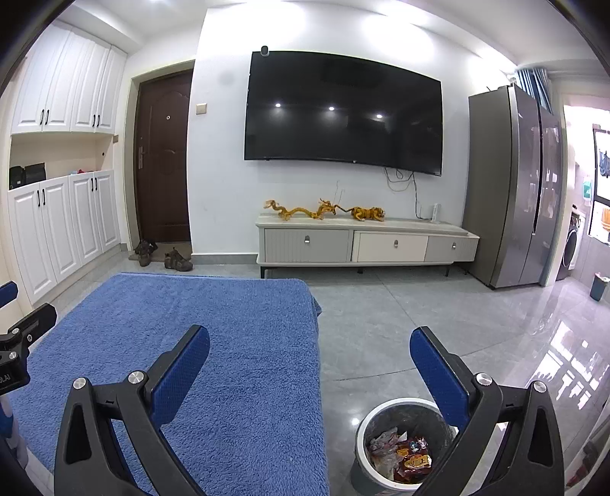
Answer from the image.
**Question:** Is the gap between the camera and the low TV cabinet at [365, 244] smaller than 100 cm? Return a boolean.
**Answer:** False

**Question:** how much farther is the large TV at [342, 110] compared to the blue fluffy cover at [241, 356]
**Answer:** The large TV at [342, 110] is farther from the camera than the blue fluffy cover at [241, 356] by 109 cm.

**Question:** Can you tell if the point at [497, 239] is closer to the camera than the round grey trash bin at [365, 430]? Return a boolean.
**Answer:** False

